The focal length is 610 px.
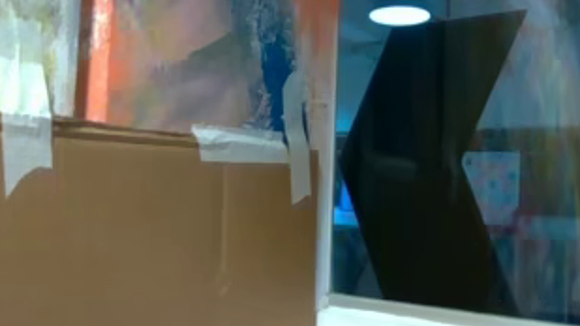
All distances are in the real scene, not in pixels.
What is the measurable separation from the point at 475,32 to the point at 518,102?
11.8 centimetres

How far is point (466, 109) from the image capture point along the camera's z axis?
849 millimetres

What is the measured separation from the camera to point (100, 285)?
615 millimetres

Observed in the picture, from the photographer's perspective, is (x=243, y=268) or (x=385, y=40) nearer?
(x=243, y=268)

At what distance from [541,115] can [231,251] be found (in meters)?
0.438

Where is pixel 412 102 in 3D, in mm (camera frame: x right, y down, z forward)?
(180, -90, 896)

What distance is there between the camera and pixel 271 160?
0.840 metres

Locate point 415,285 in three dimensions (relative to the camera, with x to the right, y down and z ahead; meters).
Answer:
(0.180, 0.176, 0.871)

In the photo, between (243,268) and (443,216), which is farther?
(443,216)

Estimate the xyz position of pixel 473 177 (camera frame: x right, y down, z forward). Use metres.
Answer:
(0.253, 0.019, 0.835)

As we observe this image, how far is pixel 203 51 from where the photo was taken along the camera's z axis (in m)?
0.748

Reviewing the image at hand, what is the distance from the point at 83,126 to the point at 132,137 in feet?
0.200

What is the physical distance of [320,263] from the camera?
3.041 feet

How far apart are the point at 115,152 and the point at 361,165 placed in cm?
41.9

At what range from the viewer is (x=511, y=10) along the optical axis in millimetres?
822

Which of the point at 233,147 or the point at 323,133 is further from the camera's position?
the point at 323,133

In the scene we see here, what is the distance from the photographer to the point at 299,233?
884 mm

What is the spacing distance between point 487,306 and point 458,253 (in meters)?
0.078

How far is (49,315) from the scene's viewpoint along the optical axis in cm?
56.9

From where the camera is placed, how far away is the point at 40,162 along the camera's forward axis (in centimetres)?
56.7

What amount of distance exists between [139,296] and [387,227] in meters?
0.397

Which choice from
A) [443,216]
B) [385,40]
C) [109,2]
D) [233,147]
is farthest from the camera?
[385,40]

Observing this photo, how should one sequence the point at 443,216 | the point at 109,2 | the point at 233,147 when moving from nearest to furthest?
the point at 109,2 < the point at 233,147 < the point at 443,216
